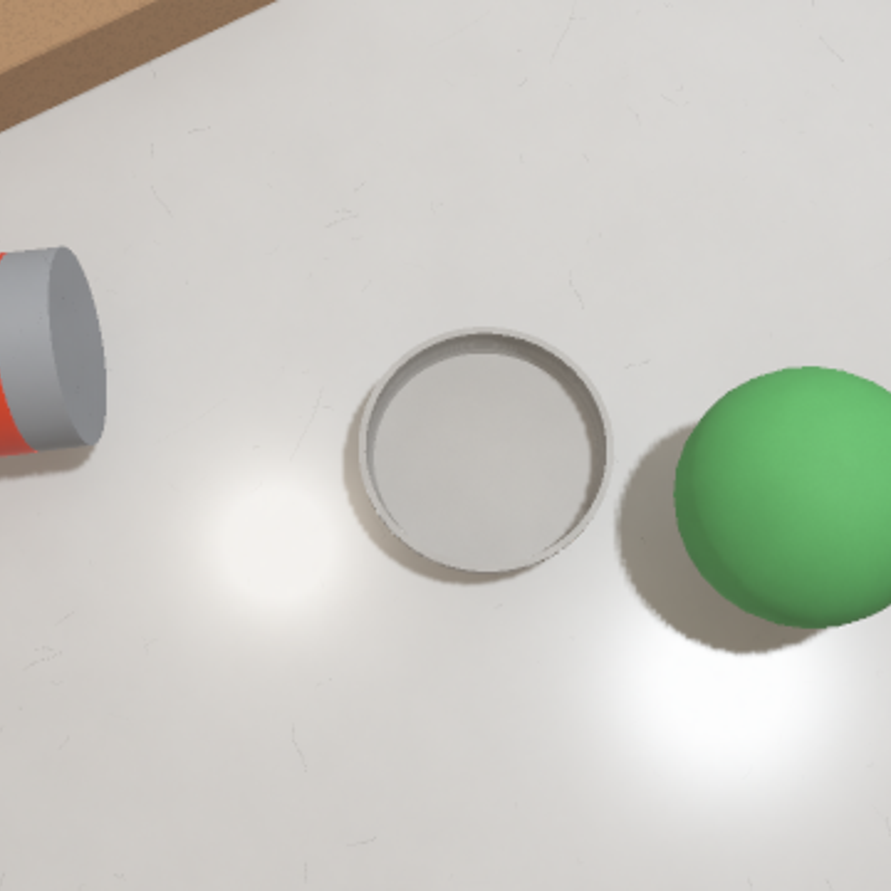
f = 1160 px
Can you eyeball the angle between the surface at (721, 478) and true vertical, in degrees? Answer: Approximately 36°.
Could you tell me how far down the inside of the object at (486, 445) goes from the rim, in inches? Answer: Approximately 0.5 inches.
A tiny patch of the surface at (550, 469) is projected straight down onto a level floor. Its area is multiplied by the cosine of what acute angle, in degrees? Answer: Approximately 0°.
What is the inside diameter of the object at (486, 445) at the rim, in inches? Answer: Approximately 2.8 inches.
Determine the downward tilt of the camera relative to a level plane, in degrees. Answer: Approximately 73°.
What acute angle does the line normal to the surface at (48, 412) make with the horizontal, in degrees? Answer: Approximately 31°.
